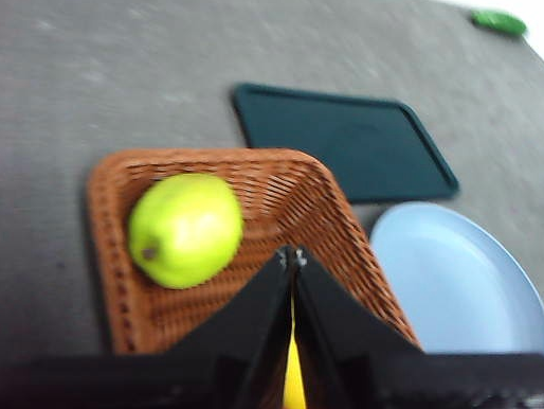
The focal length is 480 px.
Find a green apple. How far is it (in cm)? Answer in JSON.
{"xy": [186, 219], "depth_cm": 29.6}
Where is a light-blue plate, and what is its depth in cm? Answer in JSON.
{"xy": [469, 301], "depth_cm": 47.4}
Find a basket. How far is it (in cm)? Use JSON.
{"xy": [292, 201], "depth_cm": 41.8}
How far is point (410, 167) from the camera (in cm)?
57.4
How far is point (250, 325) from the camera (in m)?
0.087
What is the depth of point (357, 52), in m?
0.707
